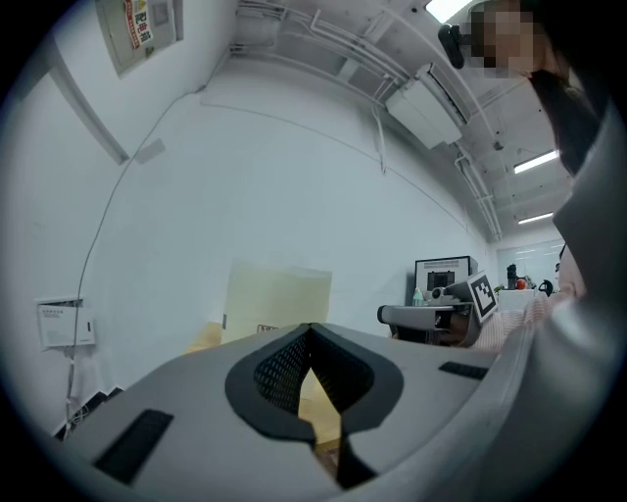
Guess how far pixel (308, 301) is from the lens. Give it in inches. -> Maybe 12.0 inches.
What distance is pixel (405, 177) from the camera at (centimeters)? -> The depth is 137.0 centimeters.
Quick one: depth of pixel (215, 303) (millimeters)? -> It's about 612 millimeters away.
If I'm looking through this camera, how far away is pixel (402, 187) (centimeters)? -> It's 130.5 centimeters away.
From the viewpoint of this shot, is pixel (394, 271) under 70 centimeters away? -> No.
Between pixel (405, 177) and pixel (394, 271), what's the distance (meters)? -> Around 1.066 meters.
